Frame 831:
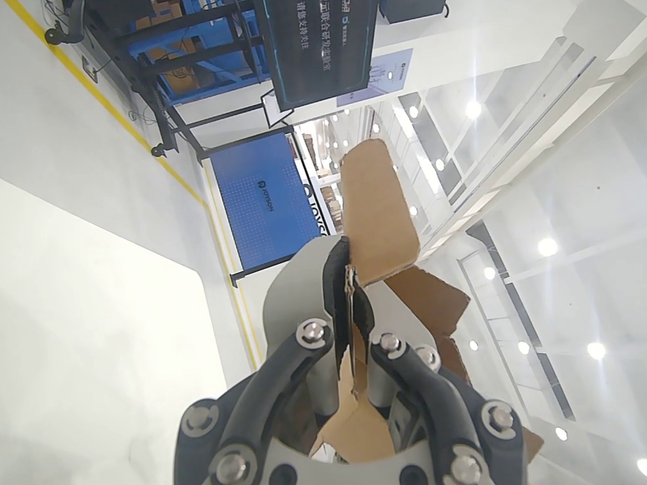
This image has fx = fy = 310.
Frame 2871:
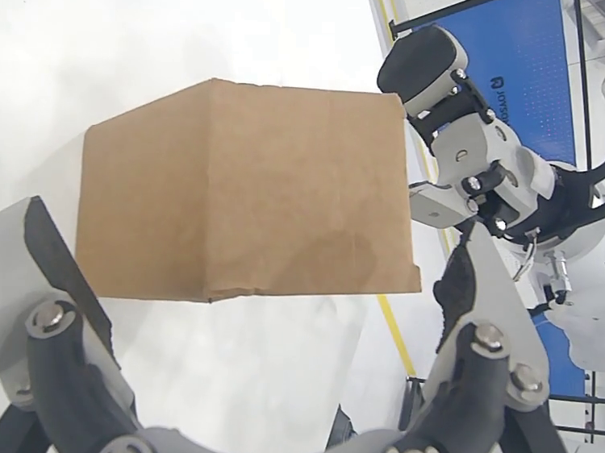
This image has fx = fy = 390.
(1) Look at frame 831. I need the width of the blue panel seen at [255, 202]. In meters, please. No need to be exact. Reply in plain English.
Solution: The blue panel seen at [255, 202] is approximately 0.9 meters in width.
